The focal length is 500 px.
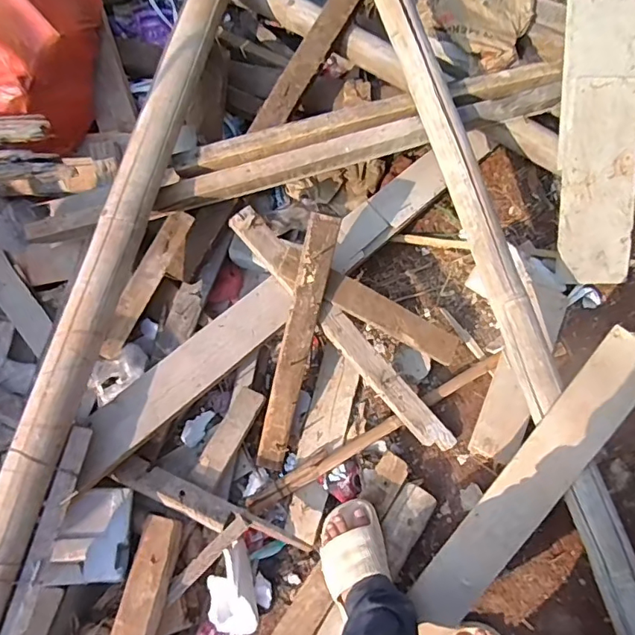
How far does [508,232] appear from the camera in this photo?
50.99 inches

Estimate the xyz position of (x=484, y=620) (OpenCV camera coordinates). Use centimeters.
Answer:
(33.2, 60.1, 99.4)

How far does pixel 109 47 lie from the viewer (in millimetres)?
1220

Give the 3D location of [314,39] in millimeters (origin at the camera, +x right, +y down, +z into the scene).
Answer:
(-8, -666, 1201)

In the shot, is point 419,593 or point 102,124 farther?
point 102,124

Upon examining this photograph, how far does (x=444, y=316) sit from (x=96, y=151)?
0.928 metres

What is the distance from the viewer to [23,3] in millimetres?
1017

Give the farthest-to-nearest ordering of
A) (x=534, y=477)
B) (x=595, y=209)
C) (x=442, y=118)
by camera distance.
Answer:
1. (x=595, y=209)
2. (x=442, y=118)
3. (x=534, y=477)

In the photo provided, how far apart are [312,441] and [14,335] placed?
724mm

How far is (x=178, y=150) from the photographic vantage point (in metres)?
1.122

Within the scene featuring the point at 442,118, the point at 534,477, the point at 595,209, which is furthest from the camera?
the point at 595,209

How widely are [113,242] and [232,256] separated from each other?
0.344 m

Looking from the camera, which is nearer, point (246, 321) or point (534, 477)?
point (534, 477)

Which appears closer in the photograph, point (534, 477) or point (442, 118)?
point (534, 477)

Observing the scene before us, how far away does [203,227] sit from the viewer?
1.174 metres

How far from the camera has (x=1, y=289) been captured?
1.171 meters

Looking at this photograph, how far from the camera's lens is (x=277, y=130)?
3.594 feet

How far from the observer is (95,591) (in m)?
1.049

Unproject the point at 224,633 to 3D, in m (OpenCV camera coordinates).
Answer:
(-0.191, 0.649, 1.032)

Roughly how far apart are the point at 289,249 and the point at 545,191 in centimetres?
71.3

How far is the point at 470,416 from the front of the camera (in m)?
1.137

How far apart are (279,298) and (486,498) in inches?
22.50

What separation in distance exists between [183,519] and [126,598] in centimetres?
17.0
